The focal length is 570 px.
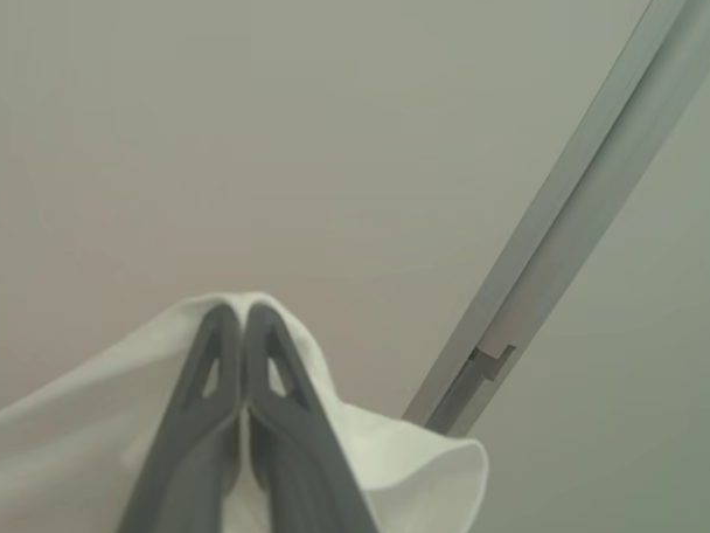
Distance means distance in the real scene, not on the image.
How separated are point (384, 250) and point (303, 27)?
15.6 centimetres

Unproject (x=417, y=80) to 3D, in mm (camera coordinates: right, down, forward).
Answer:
(37, -115, 368)

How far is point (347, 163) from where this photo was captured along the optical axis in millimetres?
371

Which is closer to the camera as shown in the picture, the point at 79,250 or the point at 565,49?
the point at 79,250

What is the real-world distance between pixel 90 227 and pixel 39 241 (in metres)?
0.031

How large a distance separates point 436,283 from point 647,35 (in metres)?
0.218

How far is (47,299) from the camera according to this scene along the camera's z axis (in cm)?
32.6

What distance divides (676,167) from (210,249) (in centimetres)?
35.6

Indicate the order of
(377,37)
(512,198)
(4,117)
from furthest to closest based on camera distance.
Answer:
(512,198), (377,37), (4,117)

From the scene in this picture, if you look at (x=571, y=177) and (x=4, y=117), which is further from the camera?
(x=571, y=177)

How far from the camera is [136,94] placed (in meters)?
0.305

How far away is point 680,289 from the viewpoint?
523 mm

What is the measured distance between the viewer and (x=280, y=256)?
377 millimetres

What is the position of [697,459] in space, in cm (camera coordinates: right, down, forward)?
(33.7, 19.4, 62.3)

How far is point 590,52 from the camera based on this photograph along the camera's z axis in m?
0.409

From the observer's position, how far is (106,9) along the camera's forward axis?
0.285m

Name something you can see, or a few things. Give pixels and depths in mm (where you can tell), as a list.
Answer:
- slanting metal rail (613,140): 451 mm
- garment (29,468)

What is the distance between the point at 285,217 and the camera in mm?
368
